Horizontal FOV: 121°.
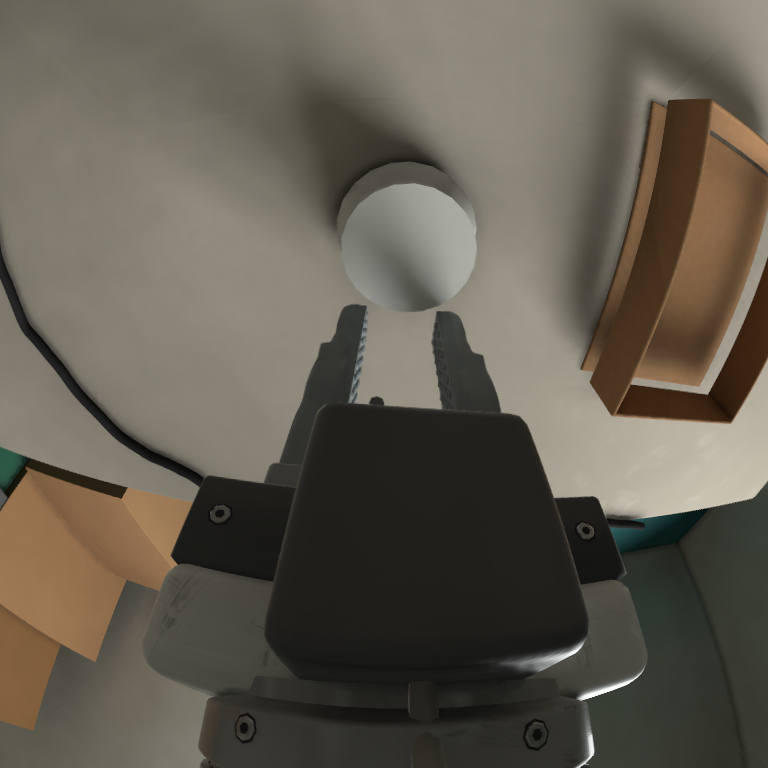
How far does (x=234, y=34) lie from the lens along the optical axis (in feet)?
0.370

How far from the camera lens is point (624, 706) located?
1.044 metres

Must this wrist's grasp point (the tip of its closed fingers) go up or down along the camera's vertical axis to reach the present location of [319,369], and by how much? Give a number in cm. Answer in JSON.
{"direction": "down", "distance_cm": 2.3}

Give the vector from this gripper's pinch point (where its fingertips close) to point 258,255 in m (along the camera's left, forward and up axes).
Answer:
(0.078, 0.021, 0.044)

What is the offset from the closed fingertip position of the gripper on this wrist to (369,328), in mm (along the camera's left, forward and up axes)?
(16, 46, 5)

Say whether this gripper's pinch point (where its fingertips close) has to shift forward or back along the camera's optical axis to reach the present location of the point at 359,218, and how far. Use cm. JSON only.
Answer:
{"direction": "back", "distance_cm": 4.1}

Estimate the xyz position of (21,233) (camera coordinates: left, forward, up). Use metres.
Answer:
(0.282, 0.164, 0.117)

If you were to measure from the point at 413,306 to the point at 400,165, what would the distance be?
0.067 m

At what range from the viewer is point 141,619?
1.353 metres

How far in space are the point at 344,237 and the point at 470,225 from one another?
0.048 meters

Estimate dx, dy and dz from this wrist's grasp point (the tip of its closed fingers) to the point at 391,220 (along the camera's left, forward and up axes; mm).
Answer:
(5, -41, 33)

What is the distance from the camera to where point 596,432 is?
25.5cm

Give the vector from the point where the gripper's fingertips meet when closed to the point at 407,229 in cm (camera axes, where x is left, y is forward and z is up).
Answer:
(-0.1, -4.0, 3.0)

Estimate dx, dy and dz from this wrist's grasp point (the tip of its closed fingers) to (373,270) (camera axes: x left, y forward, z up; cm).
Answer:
(1.2, -3.0, 1.6)

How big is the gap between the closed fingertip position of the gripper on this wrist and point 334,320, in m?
0.058

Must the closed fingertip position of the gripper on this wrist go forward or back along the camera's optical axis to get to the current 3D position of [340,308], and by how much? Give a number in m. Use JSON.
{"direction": "forward", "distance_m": 0.039}

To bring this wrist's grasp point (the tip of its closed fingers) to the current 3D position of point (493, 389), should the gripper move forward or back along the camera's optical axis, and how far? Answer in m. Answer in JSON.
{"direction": "back", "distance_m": 0.054}

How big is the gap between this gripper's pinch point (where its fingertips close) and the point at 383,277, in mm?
32

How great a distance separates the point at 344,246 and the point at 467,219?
0.156 ft

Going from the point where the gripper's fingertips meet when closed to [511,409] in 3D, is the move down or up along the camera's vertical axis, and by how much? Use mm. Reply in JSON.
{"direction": "down", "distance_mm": 45}
